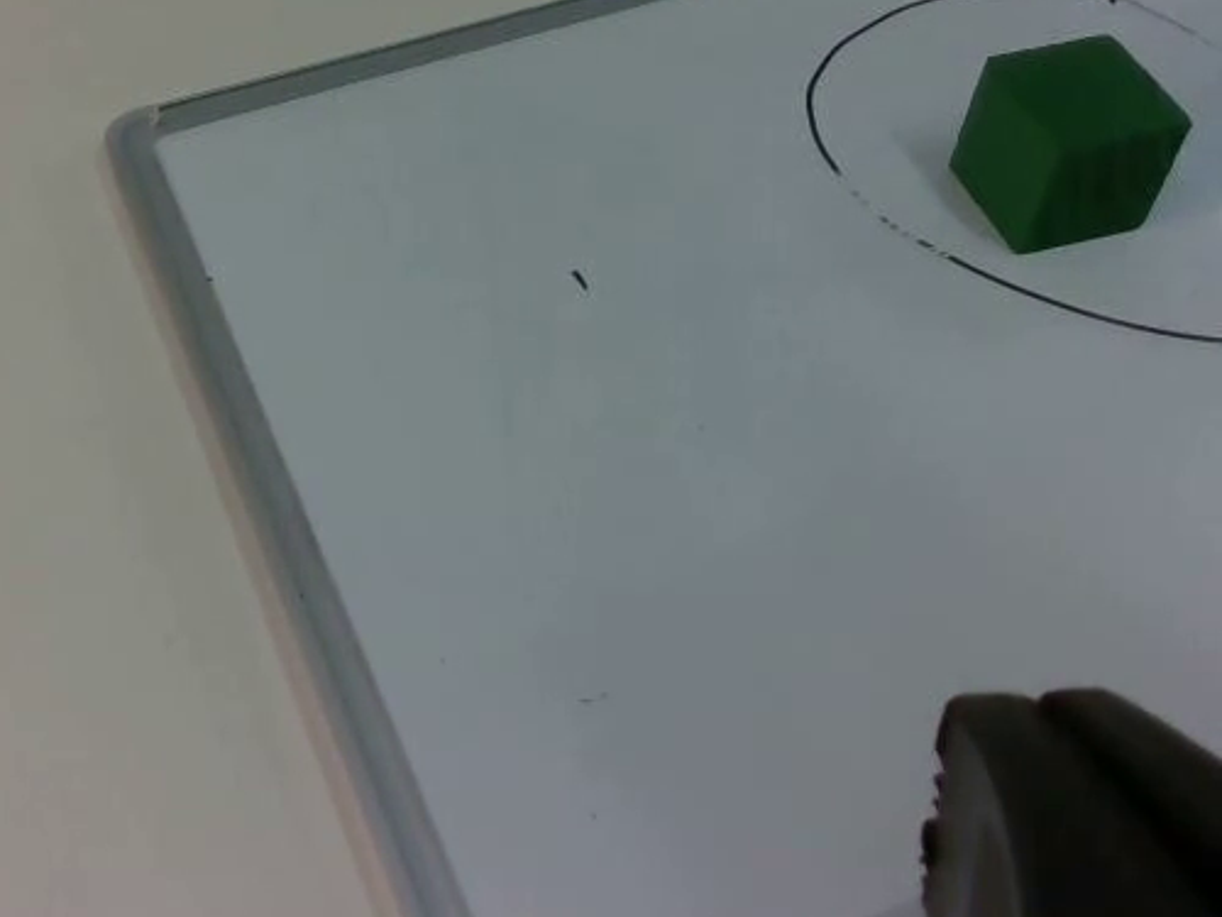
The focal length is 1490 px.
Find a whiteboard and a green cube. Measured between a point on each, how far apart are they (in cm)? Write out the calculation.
Whiteboard: at (675, 446), depth ≈ 47.6 cm
Green cube: at (1071, 133), depth ≈ 49.4 cm
Gap in the image plane ≈ 16.6 cm
Depth gap = 49.4 - 47.6 = 1.8 cm
Straight-line distance = √(gap in the image plane² + depth gap²) = √(16.6² + 1.8²) = 16.7 cm
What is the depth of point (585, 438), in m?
0.479
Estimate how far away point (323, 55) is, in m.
0.617
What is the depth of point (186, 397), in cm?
49.5
